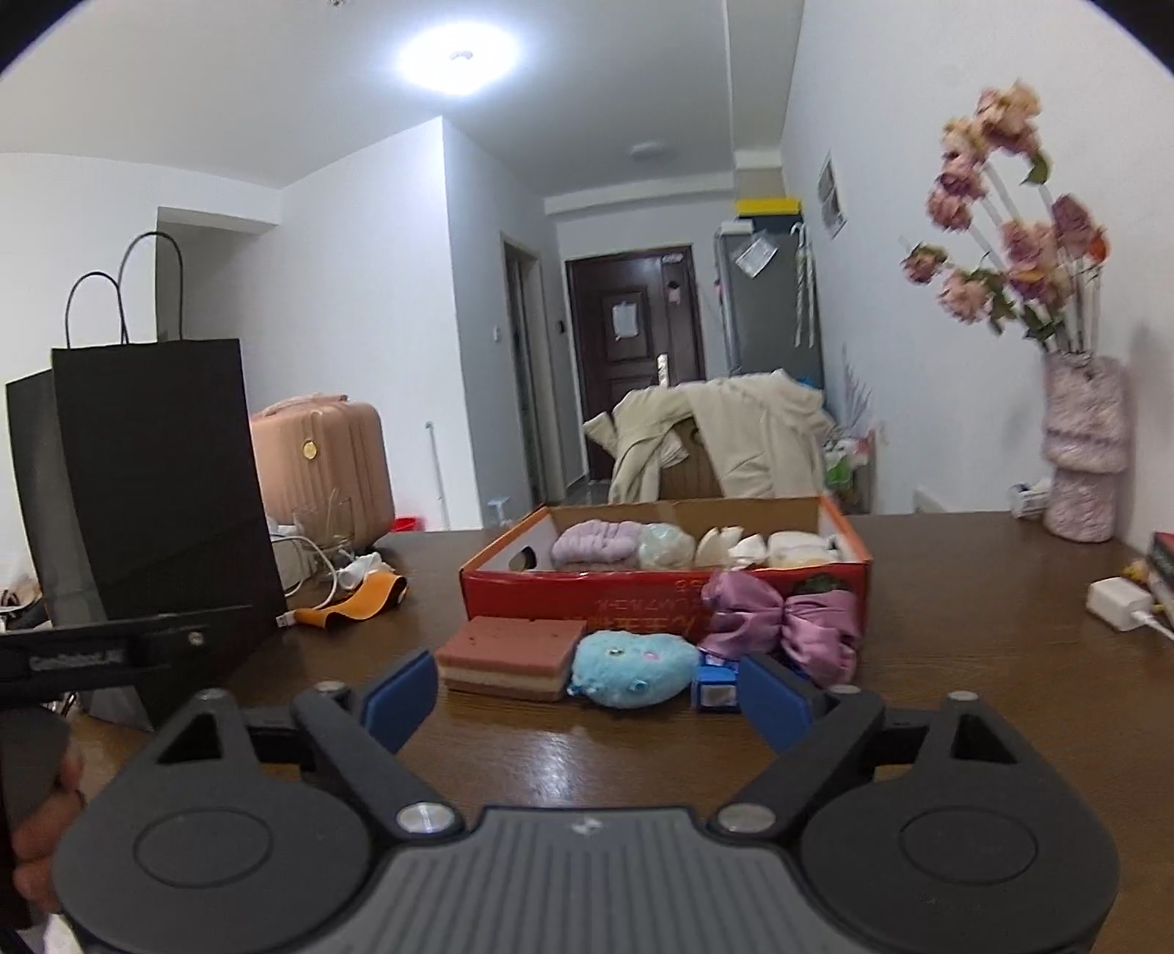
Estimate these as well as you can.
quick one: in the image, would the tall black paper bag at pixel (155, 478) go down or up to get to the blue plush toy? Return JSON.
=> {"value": "down"}
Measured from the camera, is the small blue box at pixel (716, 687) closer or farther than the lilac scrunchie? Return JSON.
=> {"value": "closer"}
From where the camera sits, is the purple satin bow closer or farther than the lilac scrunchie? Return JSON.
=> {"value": "closer"}
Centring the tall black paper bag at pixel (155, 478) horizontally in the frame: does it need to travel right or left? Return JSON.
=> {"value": "right"}
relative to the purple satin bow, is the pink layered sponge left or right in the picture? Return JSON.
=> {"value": "left"}
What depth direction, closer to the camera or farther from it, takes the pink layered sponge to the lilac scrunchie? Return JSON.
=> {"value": "farther"}
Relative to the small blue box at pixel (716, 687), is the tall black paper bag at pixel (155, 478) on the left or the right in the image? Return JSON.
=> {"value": "left"}
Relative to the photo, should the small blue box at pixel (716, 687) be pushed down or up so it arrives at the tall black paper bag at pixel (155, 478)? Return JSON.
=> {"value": "up"}
